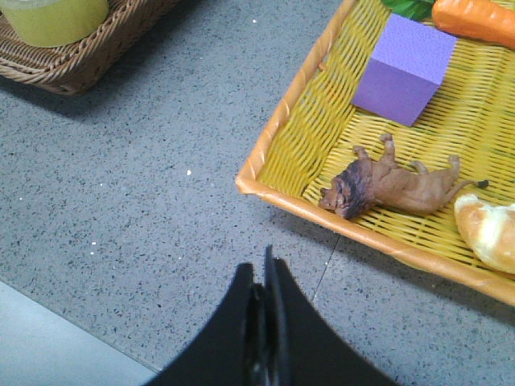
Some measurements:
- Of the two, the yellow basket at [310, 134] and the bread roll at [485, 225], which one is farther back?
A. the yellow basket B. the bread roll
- A
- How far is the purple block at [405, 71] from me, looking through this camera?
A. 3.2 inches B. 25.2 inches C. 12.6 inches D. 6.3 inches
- C
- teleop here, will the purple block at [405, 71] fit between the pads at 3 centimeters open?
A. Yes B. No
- B
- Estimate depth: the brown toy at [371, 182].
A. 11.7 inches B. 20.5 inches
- A
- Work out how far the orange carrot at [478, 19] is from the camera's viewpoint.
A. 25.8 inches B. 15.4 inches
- B
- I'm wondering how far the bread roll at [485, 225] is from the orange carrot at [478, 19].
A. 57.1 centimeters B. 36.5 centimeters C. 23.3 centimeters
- C
